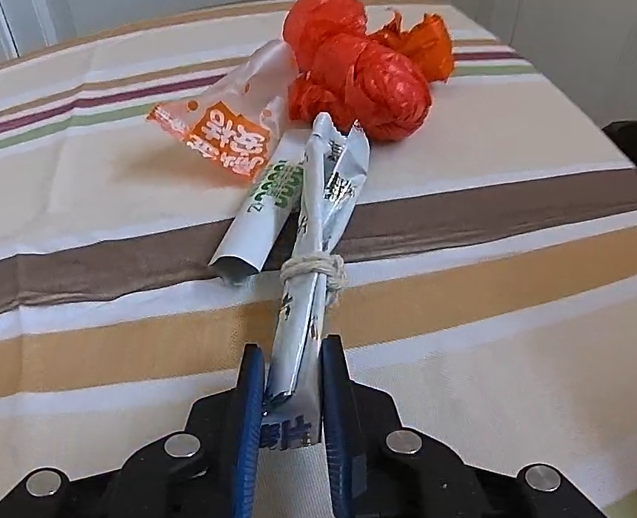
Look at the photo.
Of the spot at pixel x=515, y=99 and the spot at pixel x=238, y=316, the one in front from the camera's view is the spot at pixel x=238, y=316.
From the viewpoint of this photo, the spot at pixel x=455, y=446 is 4.7 in away.
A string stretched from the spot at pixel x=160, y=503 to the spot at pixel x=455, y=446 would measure 3.5 in.
